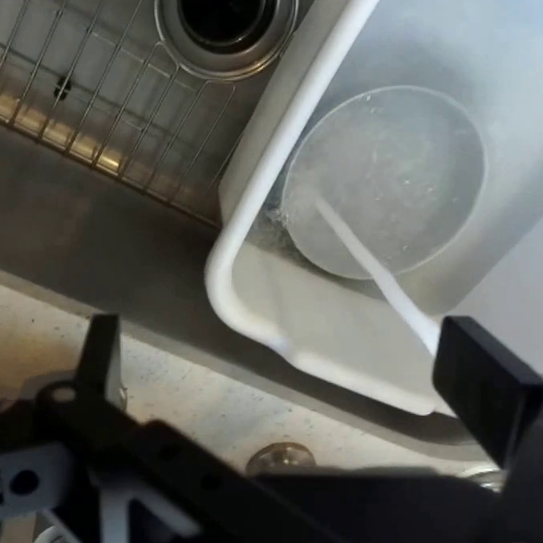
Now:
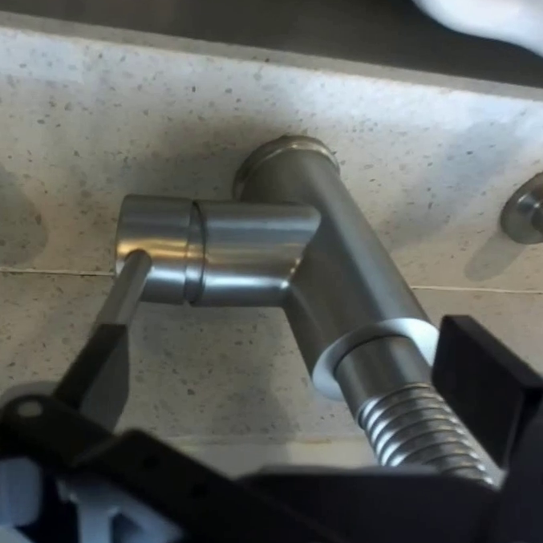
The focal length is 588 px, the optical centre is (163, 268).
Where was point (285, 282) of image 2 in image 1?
hidden
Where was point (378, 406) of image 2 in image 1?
out of view
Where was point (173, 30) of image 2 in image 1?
[34, 278]
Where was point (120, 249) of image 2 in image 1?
out of view
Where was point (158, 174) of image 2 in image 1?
out of view
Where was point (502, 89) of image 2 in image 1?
[249, 379]
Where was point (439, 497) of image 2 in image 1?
on the gripper
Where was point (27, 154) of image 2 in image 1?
out of view
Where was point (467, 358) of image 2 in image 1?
on the gripper
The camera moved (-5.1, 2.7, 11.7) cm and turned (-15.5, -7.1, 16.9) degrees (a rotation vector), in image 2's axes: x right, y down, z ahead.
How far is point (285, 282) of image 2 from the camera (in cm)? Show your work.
In image 1: hidden, so can't triangulate
Depth: about 23.6 cm
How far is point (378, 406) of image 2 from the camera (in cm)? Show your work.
In image 1: out of view, so can't triangulate
Depth: about 19.1 cm
